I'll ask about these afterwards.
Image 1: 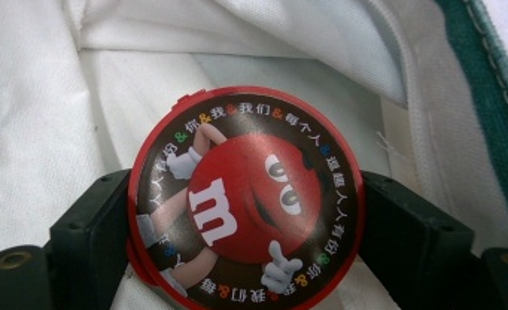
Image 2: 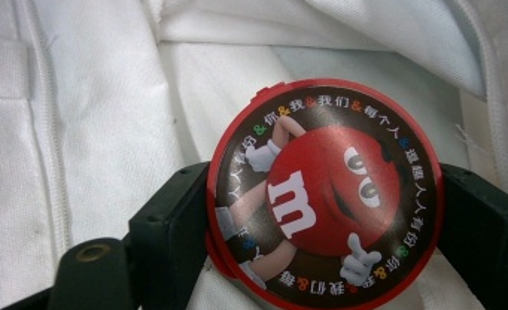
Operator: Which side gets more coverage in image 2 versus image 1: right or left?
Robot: left
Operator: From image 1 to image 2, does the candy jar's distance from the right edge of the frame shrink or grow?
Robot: shrink
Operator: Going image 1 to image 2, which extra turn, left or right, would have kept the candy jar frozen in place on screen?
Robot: right
